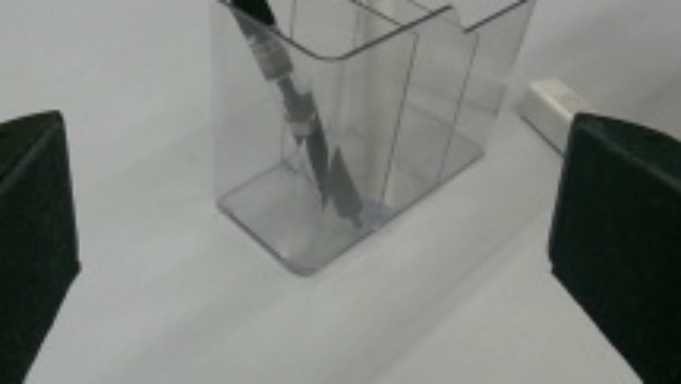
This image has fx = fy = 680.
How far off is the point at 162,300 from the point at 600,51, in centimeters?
31 cm
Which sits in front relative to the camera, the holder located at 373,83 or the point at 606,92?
The holder located at 373,83
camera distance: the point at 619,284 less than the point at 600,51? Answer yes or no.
Yes
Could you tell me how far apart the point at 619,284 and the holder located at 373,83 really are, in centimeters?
14 cm
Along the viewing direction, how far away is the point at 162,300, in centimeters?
26 cm
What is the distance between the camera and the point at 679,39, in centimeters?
45 cm
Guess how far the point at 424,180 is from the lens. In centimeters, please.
30 cm
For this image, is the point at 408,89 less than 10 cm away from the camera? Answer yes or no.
No
